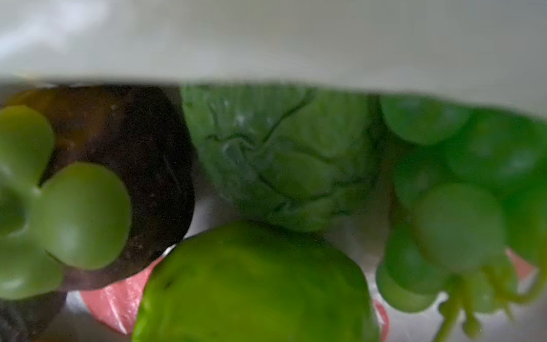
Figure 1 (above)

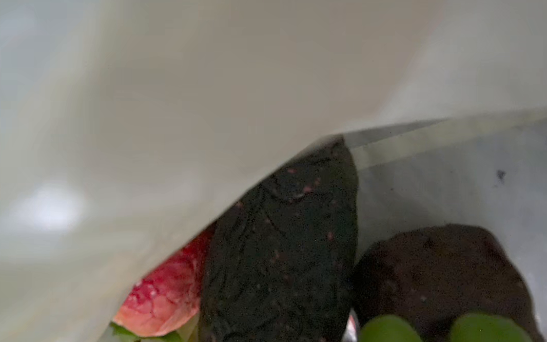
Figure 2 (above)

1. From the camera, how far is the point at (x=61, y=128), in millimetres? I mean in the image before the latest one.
83 millimetres
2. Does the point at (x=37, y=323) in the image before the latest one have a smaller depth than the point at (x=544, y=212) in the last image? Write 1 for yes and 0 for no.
1
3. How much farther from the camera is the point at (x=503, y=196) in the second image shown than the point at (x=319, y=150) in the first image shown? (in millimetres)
50 millimetres
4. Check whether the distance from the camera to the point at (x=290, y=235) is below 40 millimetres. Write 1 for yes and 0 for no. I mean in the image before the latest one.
0
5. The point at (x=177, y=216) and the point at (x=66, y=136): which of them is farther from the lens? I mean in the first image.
the point at (x=177, y=216)
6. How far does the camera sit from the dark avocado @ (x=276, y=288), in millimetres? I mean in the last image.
95 millimetres
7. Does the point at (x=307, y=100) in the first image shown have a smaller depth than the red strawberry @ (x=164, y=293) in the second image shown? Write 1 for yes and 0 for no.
1
